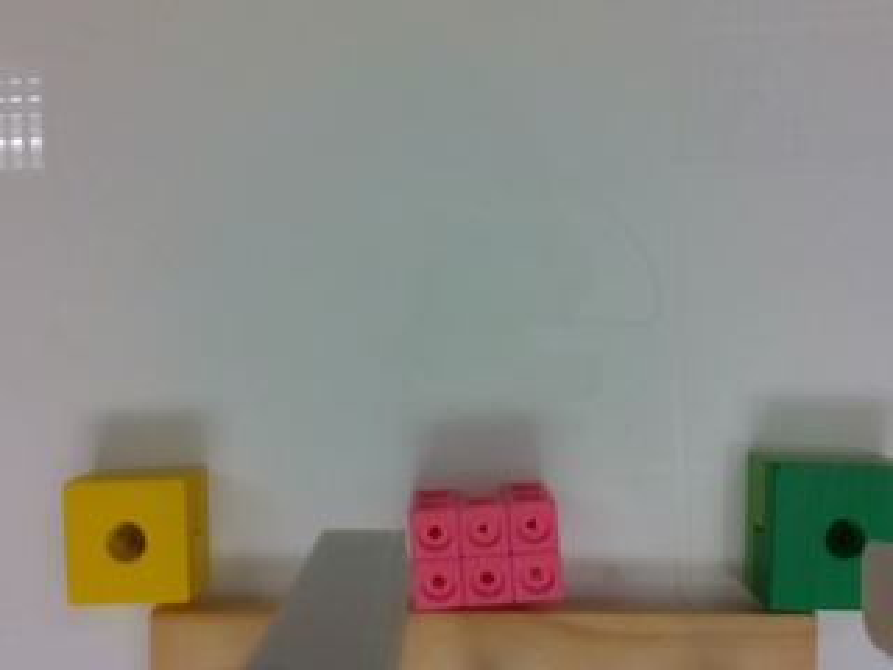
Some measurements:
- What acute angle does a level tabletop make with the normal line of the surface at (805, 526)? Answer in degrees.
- ~88 degrees
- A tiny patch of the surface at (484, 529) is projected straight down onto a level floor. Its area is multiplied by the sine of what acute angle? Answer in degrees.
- ~88 degrees
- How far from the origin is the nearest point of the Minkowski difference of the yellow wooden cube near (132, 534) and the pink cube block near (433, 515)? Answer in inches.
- ~3.5 in
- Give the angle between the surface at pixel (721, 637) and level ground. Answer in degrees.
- ~4 degrees
